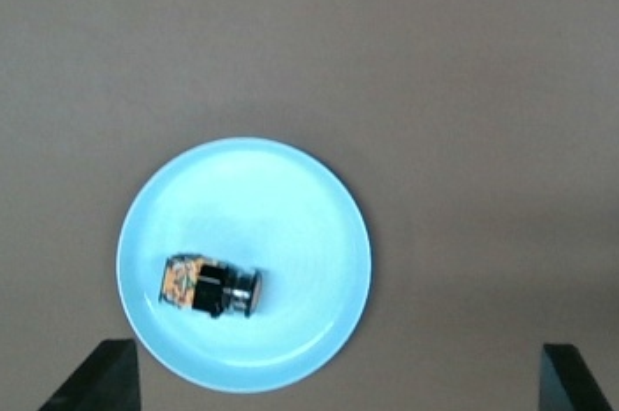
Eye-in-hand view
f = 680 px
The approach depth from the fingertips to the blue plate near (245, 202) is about 350 mm.
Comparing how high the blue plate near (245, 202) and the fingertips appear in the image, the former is higher.
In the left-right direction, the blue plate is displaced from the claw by 94 mm left.
